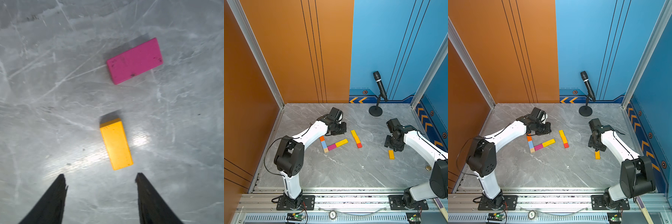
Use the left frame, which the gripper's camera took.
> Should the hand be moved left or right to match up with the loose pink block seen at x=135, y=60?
right
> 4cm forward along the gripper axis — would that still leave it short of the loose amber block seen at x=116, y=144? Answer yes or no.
Yes
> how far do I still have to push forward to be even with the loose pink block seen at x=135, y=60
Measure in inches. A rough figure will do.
4
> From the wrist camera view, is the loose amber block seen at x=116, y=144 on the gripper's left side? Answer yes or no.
No
